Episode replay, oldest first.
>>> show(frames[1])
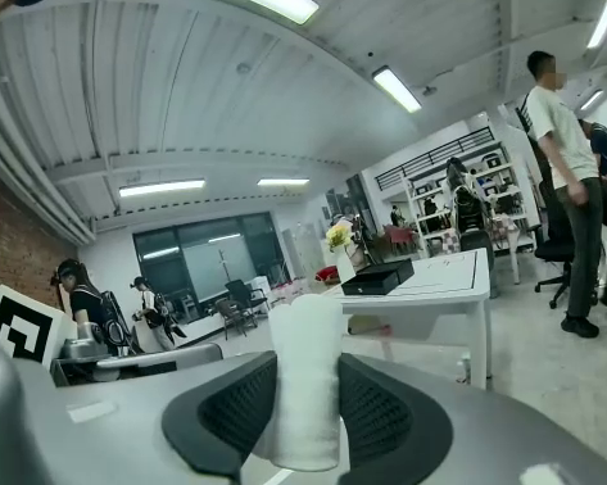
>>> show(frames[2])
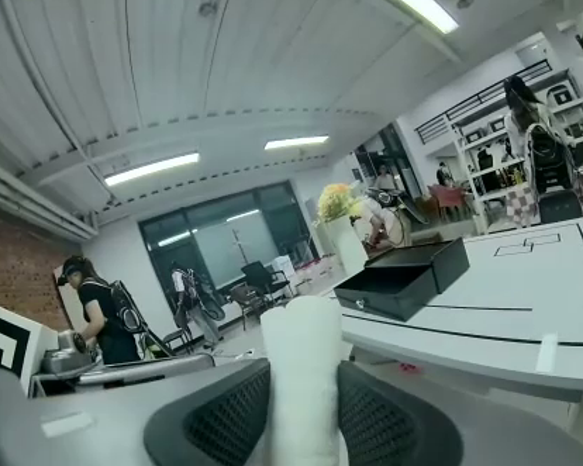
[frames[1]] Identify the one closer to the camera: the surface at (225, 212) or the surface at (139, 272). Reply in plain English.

The surface at (139, 272), I think.

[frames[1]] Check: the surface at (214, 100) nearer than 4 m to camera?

Yes

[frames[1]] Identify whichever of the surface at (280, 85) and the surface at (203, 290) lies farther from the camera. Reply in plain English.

The more distant is the surface at (203, 290).

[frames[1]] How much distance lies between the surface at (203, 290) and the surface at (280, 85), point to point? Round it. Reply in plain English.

Roughly 4.1 m in a straight line.

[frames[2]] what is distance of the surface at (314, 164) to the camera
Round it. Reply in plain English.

I'd say 5.3 m.

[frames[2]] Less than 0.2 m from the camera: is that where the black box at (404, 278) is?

No

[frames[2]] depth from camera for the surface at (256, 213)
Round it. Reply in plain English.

It's about 4.9 m away.

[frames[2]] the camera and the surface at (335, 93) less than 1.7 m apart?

No

